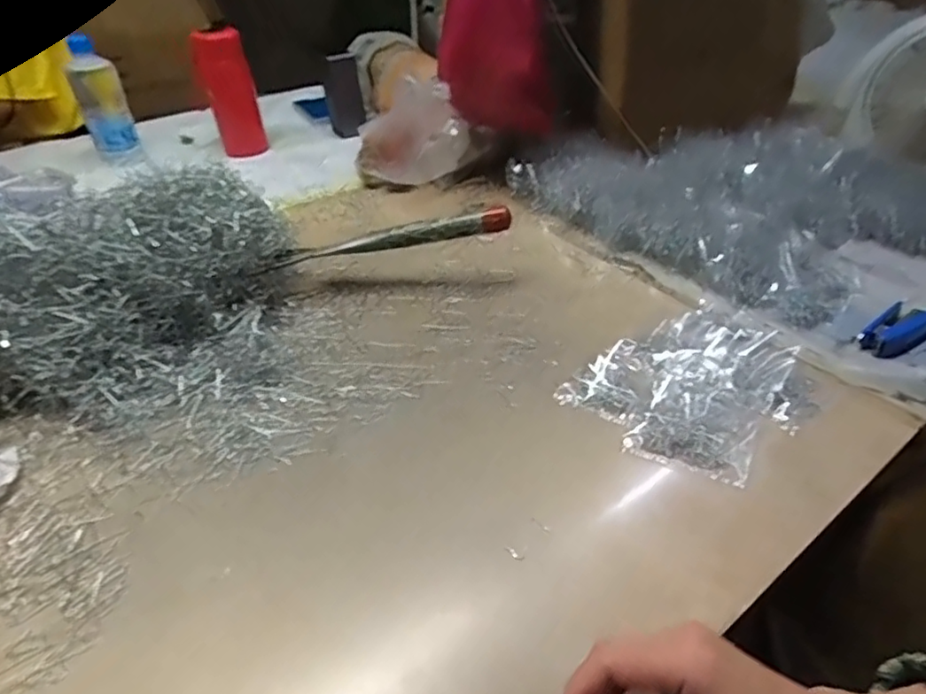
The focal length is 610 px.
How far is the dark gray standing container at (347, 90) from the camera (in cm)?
99.2
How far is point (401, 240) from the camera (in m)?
0.629
